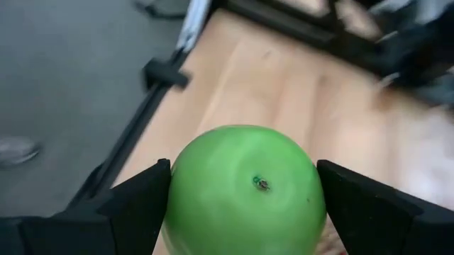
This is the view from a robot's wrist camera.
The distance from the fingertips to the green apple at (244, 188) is 0.028 m.
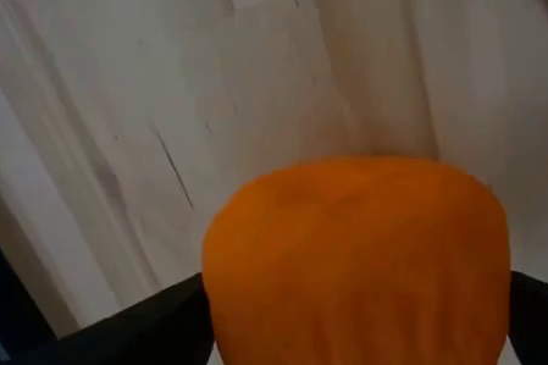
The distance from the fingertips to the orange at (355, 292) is 0.031 m.
